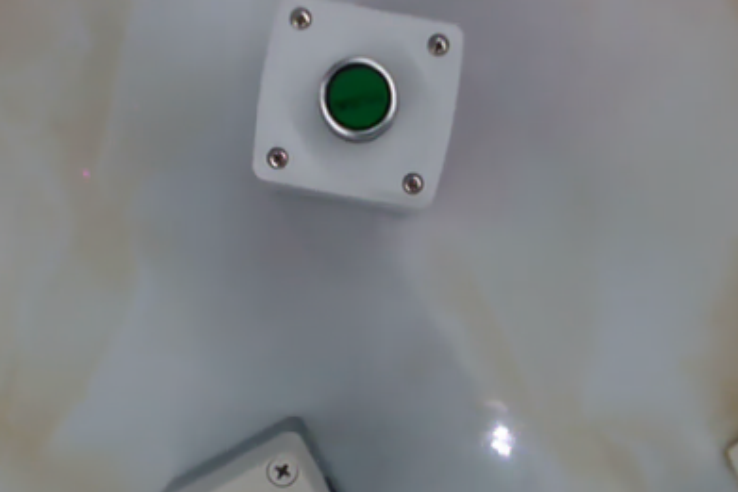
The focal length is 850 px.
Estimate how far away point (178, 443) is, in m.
0.41
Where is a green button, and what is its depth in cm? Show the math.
Location: (357, 95)
Opposite edges: (359, 61), (359, 138)
Span in pixels = 138 − 61 = 77 px
Actual span ≈ 2.8 cm
Distance = focal length × actual span / span in pixels = 850 × 2.8 / 77 = 30.9 cm
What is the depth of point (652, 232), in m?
0.40
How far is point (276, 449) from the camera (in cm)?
33.5
